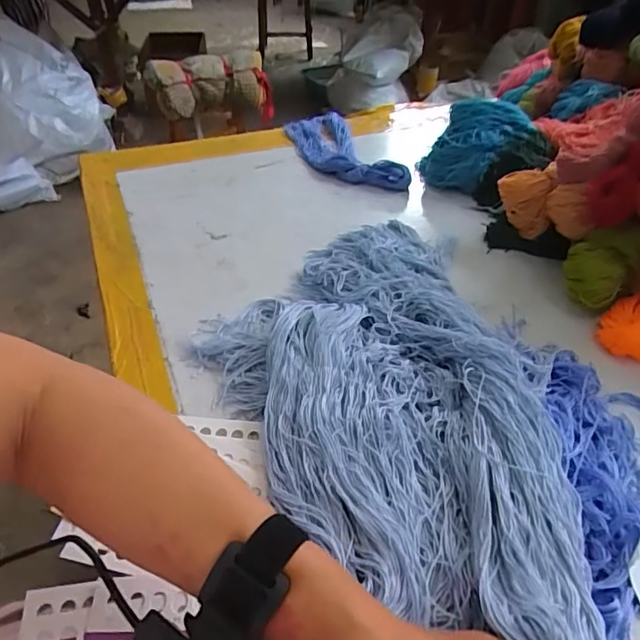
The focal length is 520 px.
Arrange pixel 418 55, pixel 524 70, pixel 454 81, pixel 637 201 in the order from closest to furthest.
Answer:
pixel 637 201 < pixel 524 70 < pixel 418 55 < pixel 454 81

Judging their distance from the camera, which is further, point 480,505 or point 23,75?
point 23,75

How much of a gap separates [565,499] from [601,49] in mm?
774

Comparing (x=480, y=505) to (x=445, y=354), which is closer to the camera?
(x=480, y=505)

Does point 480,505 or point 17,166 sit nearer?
point 480,505

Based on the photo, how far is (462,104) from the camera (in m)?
0.747

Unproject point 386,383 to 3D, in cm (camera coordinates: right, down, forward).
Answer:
(5.6, 5.3, 43.7)

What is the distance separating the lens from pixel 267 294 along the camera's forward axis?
1.874ft

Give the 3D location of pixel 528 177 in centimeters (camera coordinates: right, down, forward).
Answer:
(24.7, -16.9, 61.6)

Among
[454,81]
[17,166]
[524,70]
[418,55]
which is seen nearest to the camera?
[524,70]

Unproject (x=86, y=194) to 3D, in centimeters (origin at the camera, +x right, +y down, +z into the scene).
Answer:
(-32.0, -17.2, 71.3)

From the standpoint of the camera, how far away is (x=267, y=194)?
74.5cm

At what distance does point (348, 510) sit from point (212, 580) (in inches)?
5.02

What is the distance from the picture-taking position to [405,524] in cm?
34.6

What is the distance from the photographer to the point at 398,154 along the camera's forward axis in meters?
0.944

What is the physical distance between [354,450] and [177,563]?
6.30 inches

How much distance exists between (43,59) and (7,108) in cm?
44.1

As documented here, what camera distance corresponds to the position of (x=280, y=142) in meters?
0.880

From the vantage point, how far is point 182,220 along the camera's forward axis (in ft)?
2.251

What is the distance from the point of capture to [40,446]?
10.31 inches

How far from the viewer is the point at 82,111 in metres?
2.086

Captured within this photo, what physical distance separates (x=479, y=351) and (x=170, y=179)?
1.776ft

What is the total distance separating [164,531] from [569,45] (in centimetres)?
98.9
